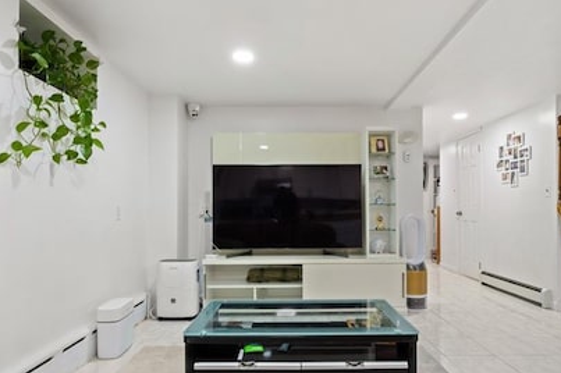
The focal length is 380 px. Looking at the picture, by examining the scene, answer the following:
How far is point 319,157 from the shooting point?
4.44m

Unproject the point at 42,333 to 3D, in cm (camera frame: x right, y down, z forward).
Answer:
(-141, 87, 222)

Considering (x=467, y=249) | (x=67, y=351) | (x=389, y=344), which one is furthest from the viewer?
(x=467, y=249)

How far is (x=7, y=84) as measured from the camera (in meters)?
2.05

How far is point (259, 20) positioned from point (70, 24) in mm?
1293

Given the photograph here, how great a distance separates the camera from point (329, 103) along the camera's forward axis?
14.8ft

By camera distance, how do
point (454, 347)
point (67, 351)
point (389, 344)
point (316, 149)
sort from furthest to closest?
point (316, 149)
point (454, 347)
point (67, 351)
point (389, 344)

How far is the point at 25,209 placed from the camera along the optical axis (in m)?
2.13

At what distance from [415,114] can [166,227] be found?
322 cm

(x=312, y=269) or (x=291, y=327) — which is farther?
(x=312, y=269)

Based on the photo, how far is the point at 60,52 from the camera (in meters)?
2.45

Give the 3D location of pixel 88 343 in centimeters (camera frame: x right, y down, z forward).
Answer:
(-138, 113, 268)

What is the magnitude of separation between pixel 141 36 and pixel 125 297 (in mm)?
2196

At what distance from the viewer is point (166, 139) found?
4159 millimetres

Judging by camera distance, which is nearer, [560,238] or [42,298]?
[42,298]

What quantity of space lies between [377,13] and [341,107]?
2168 millimetres

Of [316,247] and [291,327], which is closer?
[291,327]

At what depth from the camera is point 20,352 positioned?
2.03 metres

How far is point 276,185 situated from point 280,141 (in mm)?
546

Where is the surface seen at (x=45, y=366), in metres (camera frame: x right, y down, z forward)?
(-1.38, 1.06, 2.19)

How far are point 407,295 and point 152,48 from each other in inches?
137

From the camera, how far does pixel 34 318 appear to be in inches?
85.0

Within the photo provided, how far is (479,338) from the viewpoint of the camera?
121 inches
